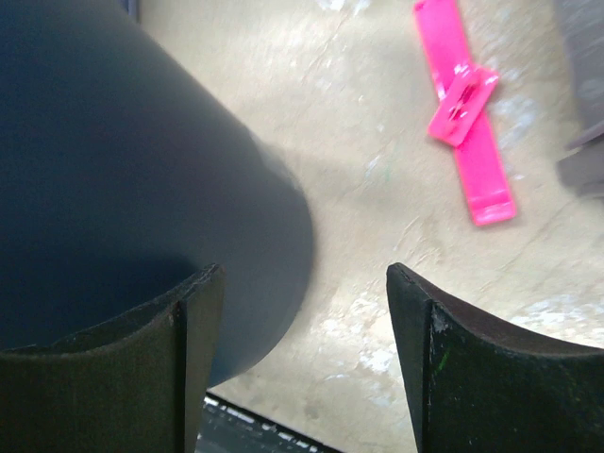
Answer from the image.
| camera range to the pink clip located at x=469, y=123 (m) | 0.24 |
| depth at the spot at pixel x=215, y=225 (m) | 0.17 |
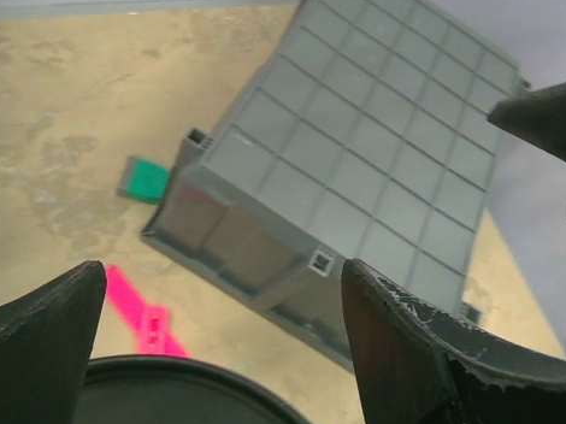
| camera range to the spot at pixel x=214, y=15 (m) | 0.65 |
| depth at the spot at pixel x=503, y=68 (m) | 0.57 |
